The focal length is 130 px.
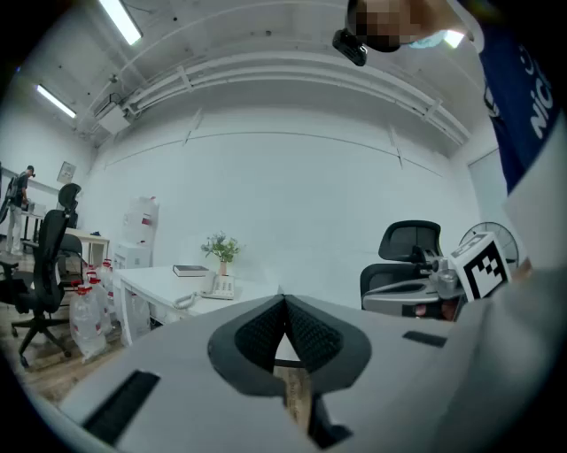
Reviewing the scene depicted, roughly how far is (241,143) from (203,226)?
869mm

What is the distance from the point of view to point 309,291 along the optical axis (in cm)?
92.8

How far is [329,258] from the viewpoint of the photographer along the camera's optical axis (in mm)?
962

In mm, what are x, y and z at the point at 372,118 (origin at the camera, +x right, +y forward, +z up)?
(1149, 1228, 1395)

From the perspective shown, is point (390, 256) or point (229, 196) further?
point (229, 196)

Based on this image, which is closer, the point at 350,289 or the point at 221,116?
the point at 350,289

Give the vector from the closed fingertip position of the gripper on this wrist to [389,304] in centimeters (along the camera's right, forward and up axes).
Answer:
(12.1, 1.2, -4.0)

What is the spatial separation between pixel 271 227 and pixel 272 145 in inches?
31.18

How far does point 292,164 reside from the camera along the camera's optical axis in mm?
1106

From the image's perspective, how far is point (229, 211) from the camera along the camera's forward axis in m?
1.049

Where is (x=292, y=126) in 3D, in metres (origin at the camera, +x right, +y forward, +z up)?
(0.109, 1.194, 1.054)

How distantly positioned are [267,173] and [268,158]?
0.161 m

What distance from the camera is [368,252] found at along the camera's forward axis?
957mm

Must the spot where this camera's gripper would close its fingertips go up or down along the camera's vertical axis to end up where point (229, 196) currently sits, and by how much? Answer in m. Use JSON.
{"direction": "up", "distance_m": 0.310}

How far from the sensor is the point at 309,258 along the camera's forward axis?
3.175ft

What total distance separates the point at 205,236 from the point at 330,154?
1326 millimetres

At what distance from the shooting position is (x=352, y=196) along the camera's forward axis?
1040 millimetres

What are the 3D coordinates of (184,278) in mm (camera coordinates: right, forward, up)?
(-613, 703, -322)

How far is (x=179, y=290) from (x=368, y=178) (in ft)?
5.235

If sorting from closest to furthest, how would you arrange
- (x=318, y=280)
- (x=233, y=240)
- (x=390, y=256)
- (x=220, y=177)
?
(x=390, y=256) → (x=233, y=240) → (x=318, y=280) → (x=220, y=177)

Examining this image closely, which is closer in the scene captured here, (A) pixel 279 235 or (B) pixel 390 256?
(B) pixel 390 256

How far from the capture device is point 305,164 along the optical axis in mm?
1103

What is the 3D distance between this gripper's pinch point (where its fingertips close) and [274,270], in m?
0.896

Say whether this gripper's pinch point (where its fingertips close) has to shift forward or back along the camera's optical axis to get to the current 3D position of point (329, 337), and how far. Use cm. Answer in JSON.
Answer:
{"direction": "back", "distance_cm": 5.4}

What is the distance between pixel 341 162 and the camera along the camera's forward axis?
110.0 centimetres

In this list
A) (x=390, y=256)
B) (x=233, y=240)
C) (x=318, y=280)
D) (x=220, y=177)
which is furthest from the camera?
(x=220, y=177)

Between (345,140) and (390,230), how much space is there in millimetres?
1116
